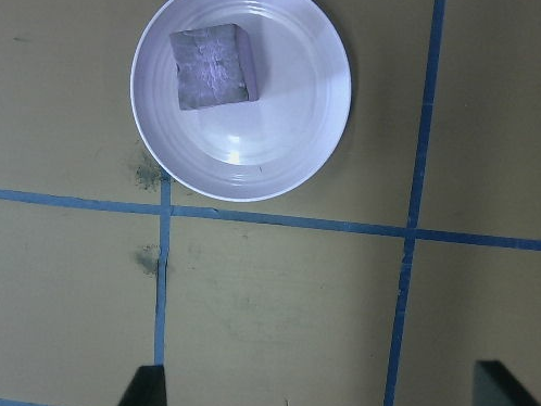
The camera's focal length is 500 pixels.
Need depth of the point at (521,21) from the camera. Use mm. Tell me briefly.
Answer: In camera coordinates, the point at (521,21) has a depth of 431 millimetres.
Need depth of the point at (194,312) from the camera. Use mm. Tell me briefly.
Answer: In camera coordinates, the point at (194,312) has a depth of 519 millimetres.
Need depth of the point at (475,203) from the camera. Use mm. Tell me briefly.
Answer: In camera coordinates, the point at (475,203) has a depth of 466 millimetres.
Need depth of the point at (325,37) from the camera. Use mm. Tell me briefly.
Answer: In camera coordinates, the point at (325,37) has a depth of 436 millimetres.
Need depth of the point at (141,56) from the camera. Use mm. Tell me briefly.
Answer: In camera coordinates, the point at (141,56) has a depth of 451 millimetres.
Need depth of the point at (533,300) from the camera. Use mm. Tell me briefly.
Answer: In camera coordinates, the point at (533,300) has a depth of 477 millimetres.
